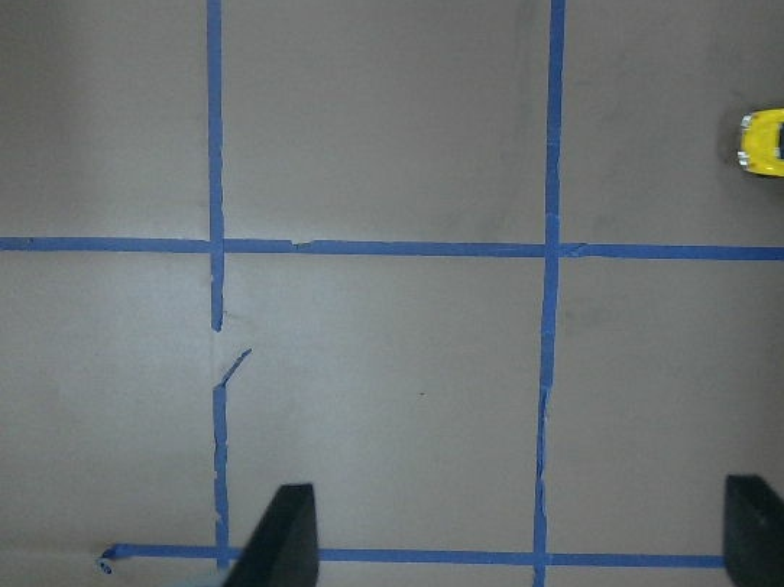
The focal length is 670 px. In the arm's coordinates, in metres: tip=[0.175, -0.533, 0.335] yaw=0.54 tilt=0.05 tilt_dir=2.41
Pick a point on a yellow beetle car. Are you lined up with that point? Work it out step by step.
Yellow beetle car: at (783, 142)
Going straight down, the gripper lands at: (490, 307)
Error right in the picture ≈ 0.204 m
Error up in the picture ≈ 0.117 m
Picture right, in the arm's axes = (cos(yaw), sin(yaw)) = (cos(0.54), sin(0.54)) = (0.858, 0.514)
Picture up, in the arm's axes = (-sin(yaw), cos(yaw)) = (-0.514, 0.858)
Move = error right · picture right + error up · picture up = 0.204 · (0.858, 0.514) + 0.117 · (-0.514, 0.858) = (0.115, 0.205) m
Target = tip + move = (0.175, -0.533) + (0.115, 0.205) = (0.290, -0.328) m
Distance to move = √(0.115² + 0.205²) = 0.235 m
Lined up (within 0.02 m)? 0.235 ≥ 0.02, so no
